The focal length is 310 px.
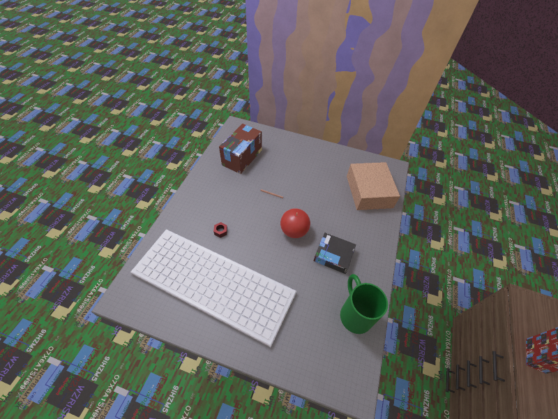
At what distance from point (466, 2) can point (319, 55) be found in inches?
16.08

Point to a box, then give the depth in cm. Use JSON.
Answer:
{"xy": [372, 186], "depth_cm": 83.6}

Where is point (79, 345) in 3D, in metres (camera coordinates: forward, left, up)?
(1.477, 0.948, -0.644)

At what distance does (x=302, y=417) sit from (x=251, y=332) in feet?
3.18

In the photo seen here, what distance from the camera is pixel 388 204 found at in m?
0.85

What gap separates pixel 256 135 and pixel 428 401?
1.40 metres

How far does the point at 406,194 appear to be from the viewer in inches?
83.01

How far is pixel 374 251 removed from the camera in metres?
0.78

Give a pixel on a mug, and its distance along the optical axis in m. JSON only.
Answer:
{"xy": [365, 304], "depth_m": 0.691}

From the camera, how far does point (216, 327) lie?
2.156 feet

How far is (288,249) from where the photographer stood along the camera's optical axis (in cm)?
77.4

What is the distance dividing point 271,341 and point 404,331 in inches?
47.22

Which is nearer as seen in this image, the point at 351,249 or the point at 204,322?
the point at 204,322

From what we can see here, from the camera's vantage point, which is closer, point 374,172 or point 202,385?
point 374,172

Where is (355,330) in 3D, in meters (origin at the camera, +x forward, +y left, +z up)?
(0.648, -0.159, -0.252)

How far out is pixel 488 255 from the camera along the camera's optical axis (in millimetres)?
1857

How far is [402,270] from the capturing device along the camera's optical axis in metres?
1.77

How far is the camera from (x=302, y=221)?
74.6 cm

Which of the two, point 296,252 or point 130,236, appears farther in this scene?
point 130,236
